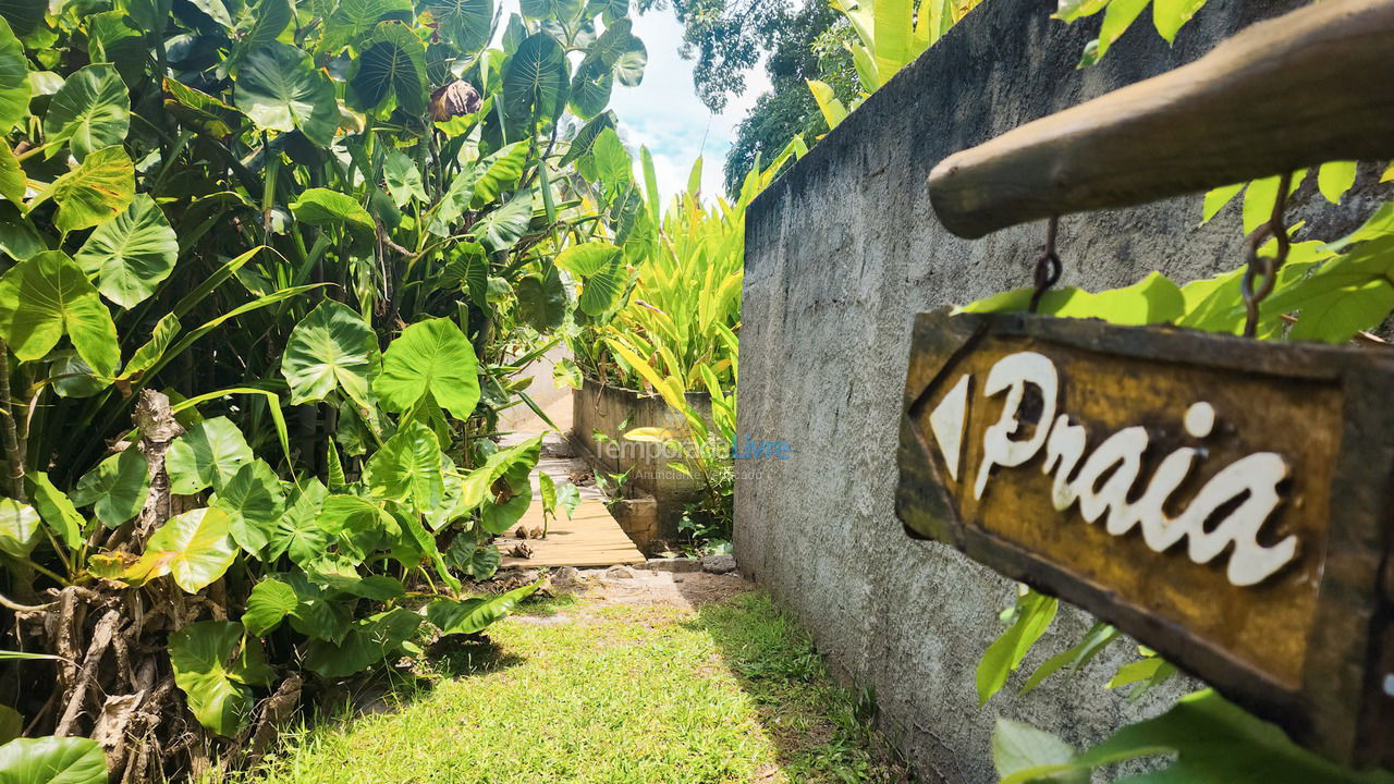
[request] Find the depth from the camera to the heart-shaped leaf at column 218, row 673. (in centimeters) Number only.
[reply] 227.9
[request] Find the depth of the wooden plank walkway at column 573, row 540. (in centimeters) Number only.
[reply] 414.4
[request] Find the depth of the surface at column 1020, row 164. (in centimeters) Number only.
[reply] 90.2
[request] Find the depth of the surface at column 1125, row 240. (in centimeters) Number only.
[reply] 166.1
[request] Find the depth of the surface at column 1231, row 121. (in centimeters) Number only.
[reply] 79.7
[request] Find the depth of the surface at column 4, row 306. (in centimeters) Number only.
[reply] 190.0
